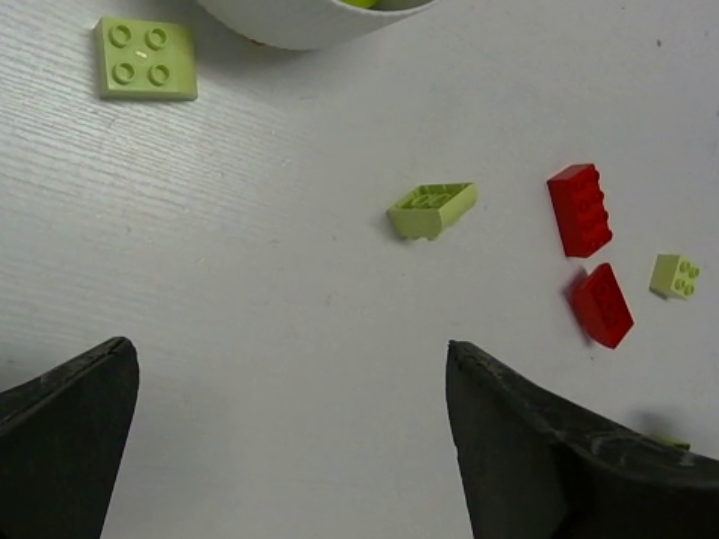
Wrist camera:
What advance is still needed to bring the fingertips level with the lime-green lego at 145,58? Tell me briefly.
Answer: Around 16.9 centimeters forward.
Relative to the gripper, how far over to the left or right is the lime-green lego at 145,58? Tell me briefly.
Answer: 7.1 centimeters to the left, roughly.
